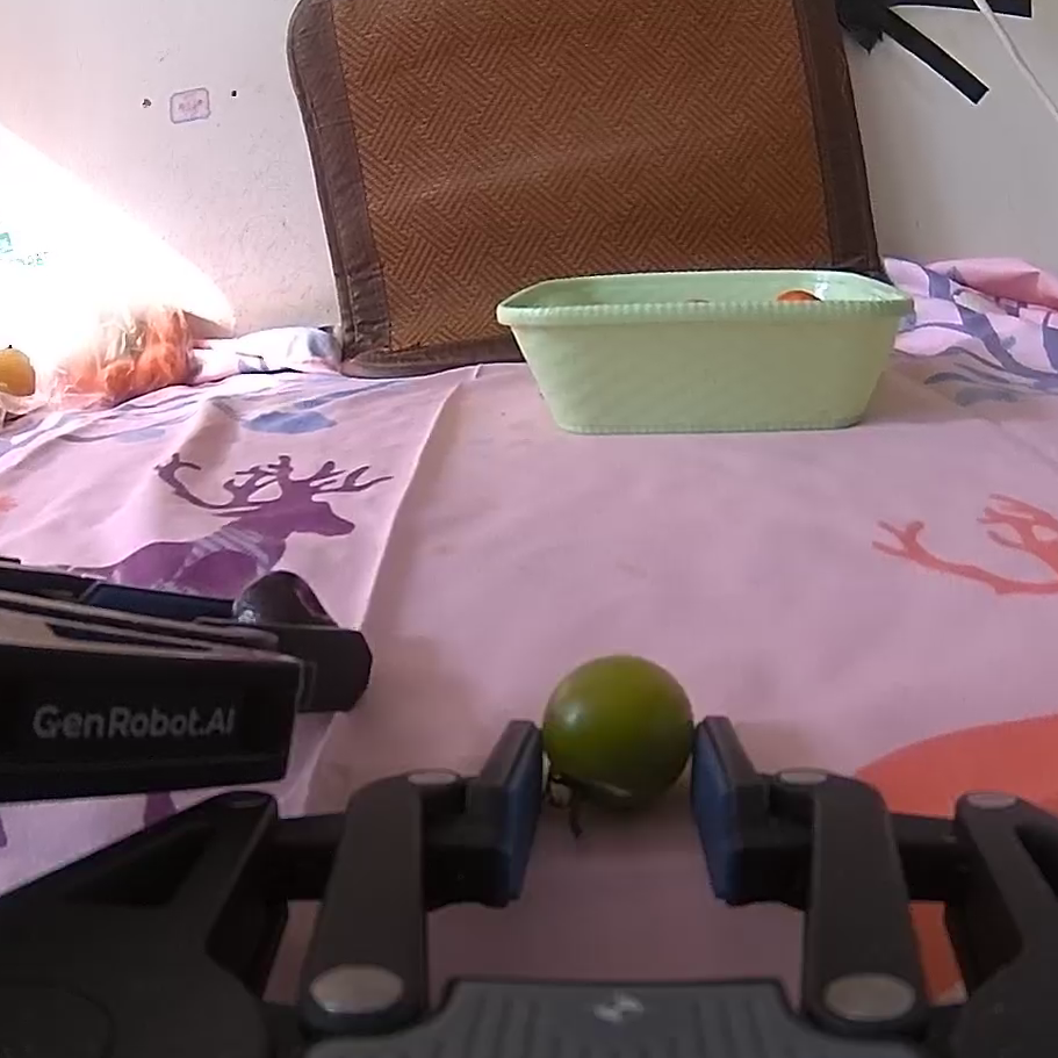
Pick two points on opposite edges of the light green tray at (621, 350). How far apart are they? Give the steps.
True span: about 14.8 cm
Edges: (524, 356), (891, 347)
Apparent span = sqrt((891 - 524)^2 + (356 - 347)^2) = 367 px
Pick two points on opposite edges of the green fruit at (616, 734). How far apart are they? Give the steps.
True span: about 2.5 cm
Edges: (600, 800), (636, 657)
Apparent span = sqrt((636 - 600)^2 + (800 - 657)^2) = 147 px
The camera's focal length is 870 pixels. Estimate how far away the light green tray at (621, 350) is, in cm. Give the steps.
Depth = focal length * true span / apparent span = 870 * 14.8 / 367 = 35.1 cm
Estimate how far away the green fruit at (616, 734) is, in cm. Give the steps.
Depth = focal length * true span / apparent span = 870 * 2.5 / 147 = 14.8 cm
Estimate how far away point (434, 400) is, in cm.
42.9
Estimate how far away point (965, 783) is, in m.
0.157
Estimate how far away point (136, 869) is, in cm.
7.1
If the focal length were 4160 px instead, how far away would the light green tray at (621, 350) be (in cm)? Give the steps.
Depth = focal length * true span / apparent span = 4160 * 14.8 / 367 = 167.8 cm
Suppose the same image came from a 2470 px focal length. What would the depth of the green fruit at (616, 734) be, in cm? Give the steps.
Depth = focal length * true span / apparent span = 2470 * 2.5 / 147 = 42.0 cm
